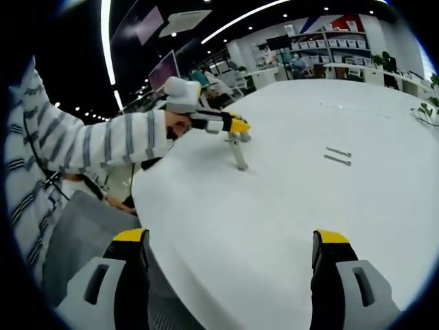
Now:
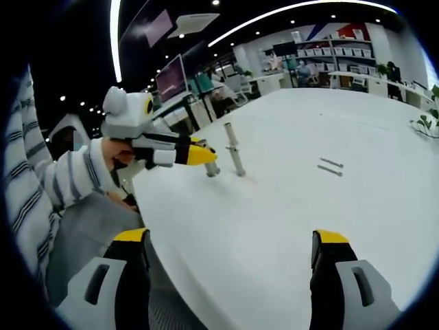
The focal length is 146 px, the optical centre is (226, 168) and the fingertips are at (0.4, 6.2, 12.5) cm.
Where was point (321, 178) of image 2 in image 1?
[327, 168]
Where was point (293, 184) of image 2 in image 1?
[299, 176]
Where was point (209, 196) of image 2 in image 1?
[211, 193]
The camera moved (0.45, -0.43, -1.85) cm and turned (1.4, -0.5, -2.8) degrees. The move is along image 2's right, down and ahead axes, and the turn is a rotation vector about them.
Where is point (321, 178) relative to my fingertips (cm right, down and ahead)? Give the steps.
Match in image 1: (327, 168)
Lens distortion: too large to triangulate
Depth ≈ 20.9 cm
Right of the camera ≈ 16.2 cm
Down from the camera ≈ 1.7 cm
From the fingertips = (right, down, depth) - fingertips = (16.2, 1.7, 20.9) - (0.4, 6.2, 12.5) = (15.8, -4.5, 8.4) cm
If I closed now, would that point be between the fingertips? no
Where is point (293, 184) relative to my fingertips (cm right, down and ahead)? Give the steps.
Match in image 1: (299, 176)
Lens distortion: small
Without the rotation = (299, 176) rotated by (-1.4, 0.5, 2.8) degrees = (300, 183)
Parallax in x = 300 - 293 = 7 px, too small to triangulate
Depth ≈ 22.3 cm
Right of the camera ≈ 11.1 cm
Down from the camera ≈ 2.7 cm
From the fingertips = (right, down, depth) - fingertips = (11.1, 2.7, 22.3) - (0.4, 6.2, 12.5) = (10.7, -3.5, 9.8) cm
If I closed now, would that point be between the fingertips? no
